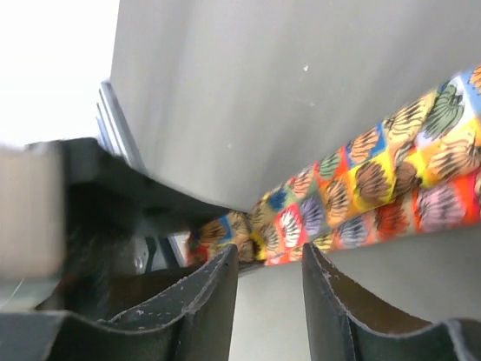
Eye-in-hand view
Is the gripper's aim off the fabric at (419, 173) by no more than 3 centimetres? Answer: No
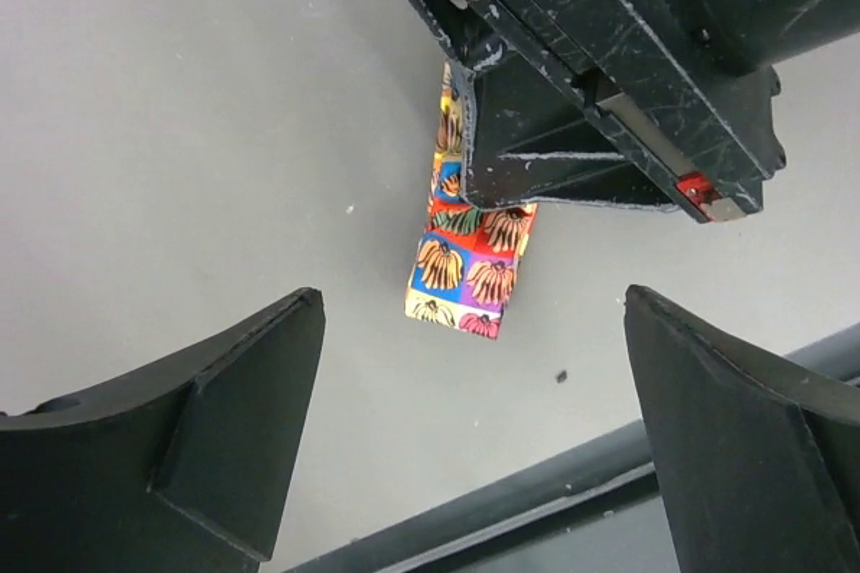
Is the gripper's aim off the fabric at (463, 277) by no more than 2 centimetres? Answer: No
